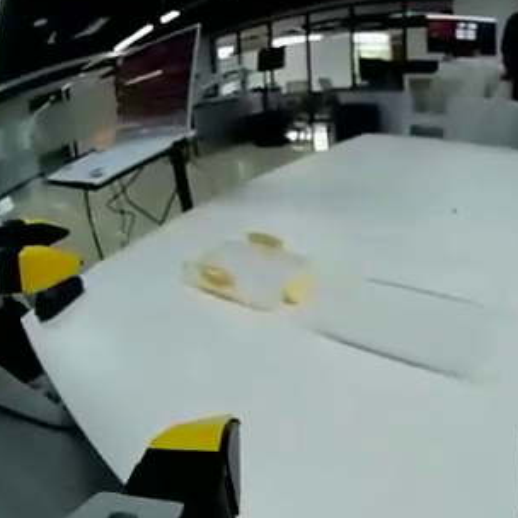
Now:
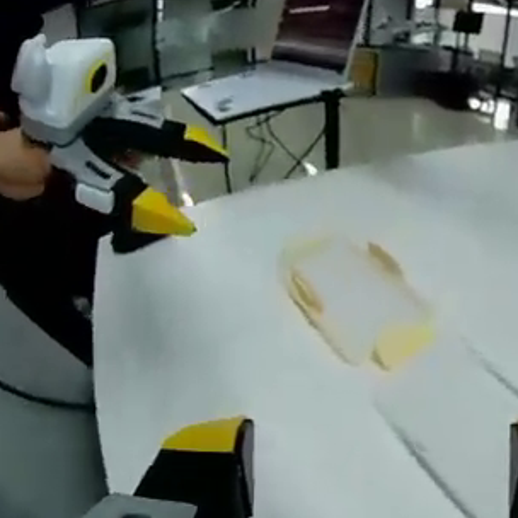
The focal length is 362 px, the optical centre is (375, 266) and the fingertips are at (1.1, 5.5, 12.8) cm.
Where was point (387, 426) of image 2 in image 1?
[316, 334]
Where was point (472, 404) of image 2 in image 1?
[376, 302]
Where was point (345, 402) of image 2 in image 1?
[277, 333]
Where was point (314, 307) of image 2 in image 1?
[226, 284]
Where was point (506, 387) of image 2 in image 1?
[395, 286]
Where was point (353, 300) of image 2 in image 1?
[252, 274]
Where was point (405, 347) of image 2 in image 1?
[305, 287]
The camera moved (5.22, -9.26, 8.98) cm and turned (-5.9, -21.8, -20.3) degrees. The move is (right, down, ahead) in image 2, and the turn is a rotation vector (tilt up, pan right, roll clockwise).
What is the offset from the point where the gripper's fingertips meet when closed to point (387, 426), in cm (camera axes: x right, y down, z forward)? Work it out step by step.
Same point in image 1: (316, 334)
Lens distortion: too large to triangulate
Depth ≈ 26.1 cm
Right of the camera ≈ 1.0 cm
Down from the camera ≈ 12.4 cm
From the fingertips = (right, down, depth) - fingertips = (1.0, 12.4, 26.1) - (1.1, 5.5, 12.8) = (-0.1, 6.9, 13.3) cm
Between the fingers? no
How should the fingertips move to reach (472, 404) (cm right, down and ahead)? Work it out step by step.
Same point in image 1: (376, 302)
Lens distortion: too large to triangulate
Depth ≈ 27.8 cm
Right of the camera ≈ 8.1 cm
Down from the camera ≈ 11.5 cm
From the fingertips = (right, down, depth) - fingertips = (8.1, 11.5, 27.8) - (1.1, 5.5, 12.8) = (7.0, 6.0, 15.0) cm
Between the fingers? no
